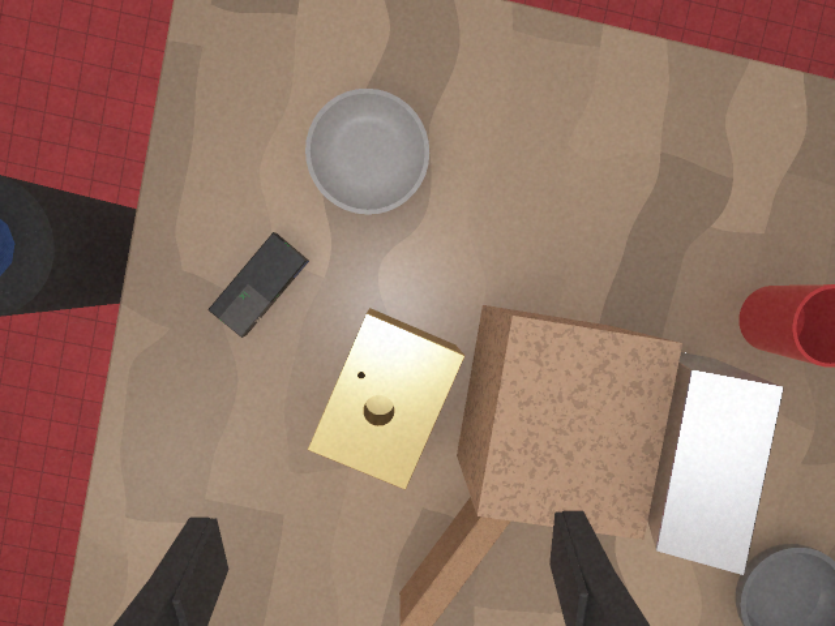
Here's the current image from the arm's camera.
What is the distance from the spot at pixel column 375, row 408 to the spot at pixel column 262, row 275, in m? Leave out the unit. 0.11
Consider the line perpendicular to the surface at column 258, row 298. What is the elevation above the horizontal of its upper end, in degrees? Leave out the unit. 90
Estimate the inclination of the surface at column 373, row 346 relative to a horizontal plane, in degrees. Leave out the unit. 0
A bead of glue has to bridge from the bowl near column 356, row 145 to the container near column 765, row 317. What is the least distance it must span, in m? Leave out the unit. 0.23
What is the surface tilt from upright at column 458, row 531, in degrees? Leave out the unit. 0
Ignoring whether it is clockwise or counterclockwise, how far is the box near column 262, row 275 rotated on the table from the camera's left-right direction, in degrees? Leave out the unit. 49
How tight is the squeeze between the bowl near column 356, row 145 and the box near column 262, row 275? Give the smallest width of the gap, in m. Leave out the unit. 0.04
